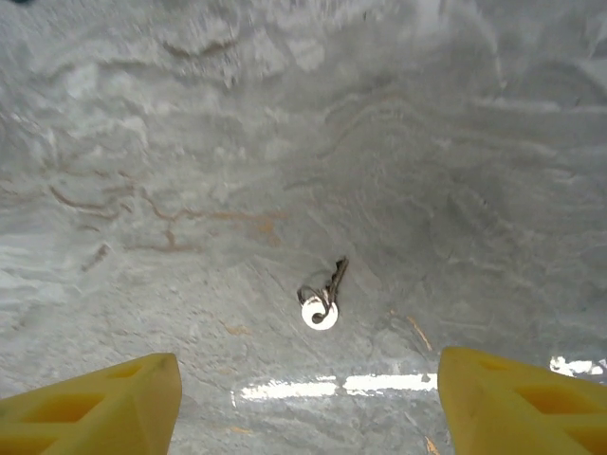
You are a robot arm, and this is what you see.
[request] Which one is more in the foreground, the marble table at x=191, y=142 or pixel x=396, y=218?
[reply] Looking at the marble table at x=191, y=142 and pixel x=396, y=218, what sits nearer the lens is pixel x=396, y=218.
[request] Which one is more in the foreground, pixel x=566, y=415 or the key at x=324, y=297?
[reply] Looking at pixel x=566, y=415 and the key at x=324, y=297, what sits nearer the lens is pixel x=566, y=415.
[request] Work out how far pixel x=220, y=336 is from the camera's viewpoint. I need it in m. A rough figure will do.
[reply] Pixel x=220, y=336 has a depth from the camera of 0.17m.
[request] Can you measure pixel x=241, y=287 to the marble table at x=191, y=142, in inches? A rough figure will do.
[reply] From pixel x=241, y=287 to the marble table at x=191, y=142 it is 3in.
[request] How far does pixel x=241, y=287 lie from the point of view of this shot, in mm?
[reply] Seen from the camera, pixel x=241, y=287 lies at a depth of 162mm.
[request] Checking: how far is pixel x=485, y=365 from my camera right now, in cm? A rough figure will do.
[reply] The distance from the camera to pixel x=485, y=365 is 8cm.
